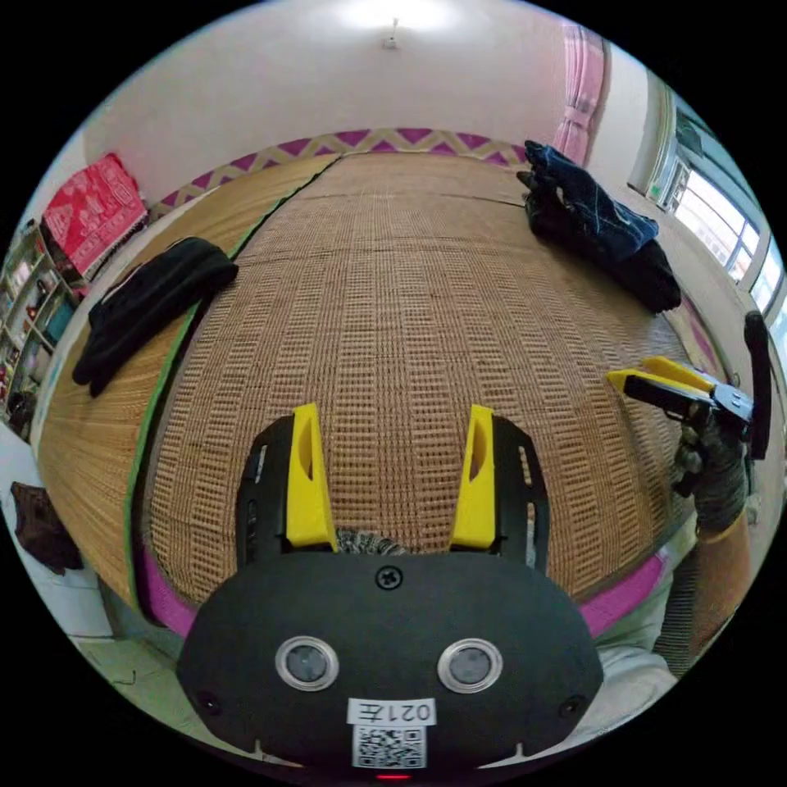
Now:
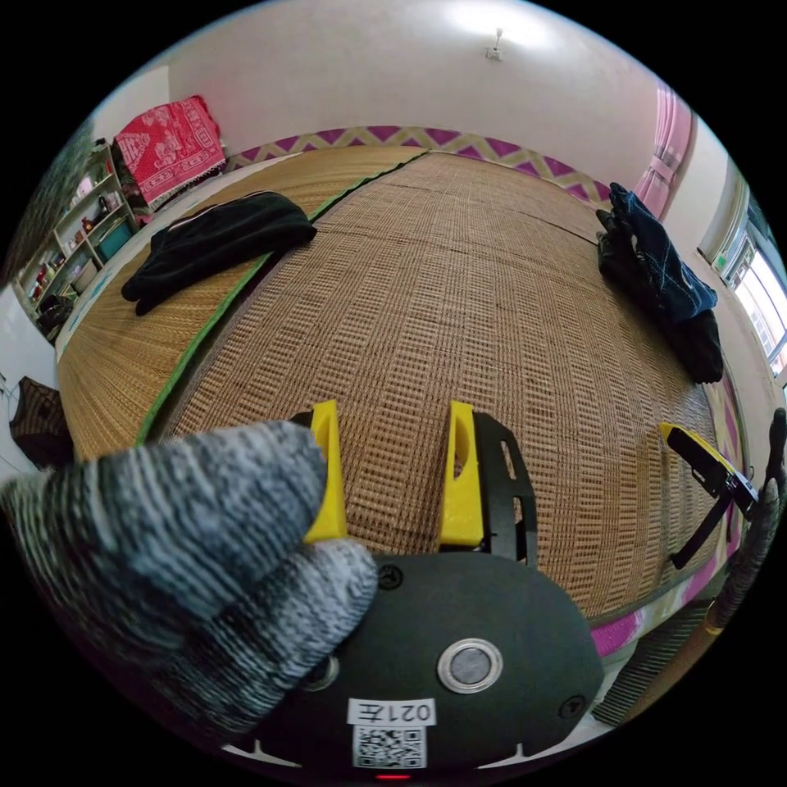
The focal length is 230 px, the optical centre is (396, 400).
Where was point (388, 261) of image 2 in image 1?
[314, 279]
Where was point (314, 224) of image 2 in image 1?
[235, 260]
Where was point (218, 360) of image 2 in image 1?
[170, 424]
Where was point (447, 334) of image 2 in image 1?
[386, 339]
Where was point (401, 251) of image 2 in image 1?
[325, 265]
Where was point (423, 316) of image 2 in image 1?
[358, 327]
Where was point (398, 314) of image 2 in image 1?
[332, 332]
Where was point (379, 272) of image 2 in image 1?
[306, 293]
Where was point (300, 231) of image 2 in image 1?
[223, 272]
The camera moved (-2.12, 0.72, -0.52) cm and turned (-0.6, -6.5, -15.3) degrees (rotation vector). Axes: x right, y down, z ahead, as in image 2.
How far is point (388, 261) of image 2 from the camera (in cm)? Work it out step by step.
Same point in image 1: (314, 279)
Lens distortion: too large to triangulate
Estimated depth ≈ 28.4 cm
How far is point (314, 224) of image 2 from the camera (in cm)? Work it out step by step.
Same point in image 1: (235, 260)
Lens distortion: too large to triangulate
Estimated depth ≈ 32.6 cm
